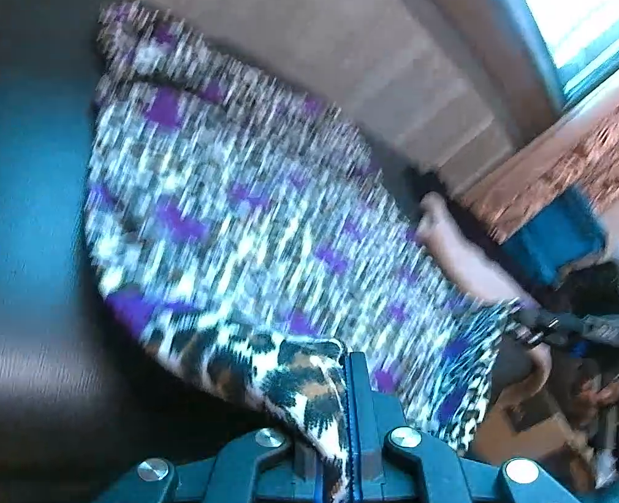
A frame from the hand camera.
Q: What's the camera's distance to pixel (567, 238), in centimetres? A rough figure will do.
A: about 94 cm
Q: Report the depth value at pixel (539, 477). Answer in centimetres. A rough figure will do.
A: about 6 cm
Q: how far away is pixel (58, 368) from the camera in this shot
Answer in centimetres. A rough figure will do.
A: about 14 cm
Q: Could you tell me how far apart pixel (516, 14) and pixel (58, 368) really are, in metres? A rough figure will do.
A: about 0.96 m
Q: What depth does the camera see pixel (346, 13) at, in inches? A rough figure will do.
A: about 23 in
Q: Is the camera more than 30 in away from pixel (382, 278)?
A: no
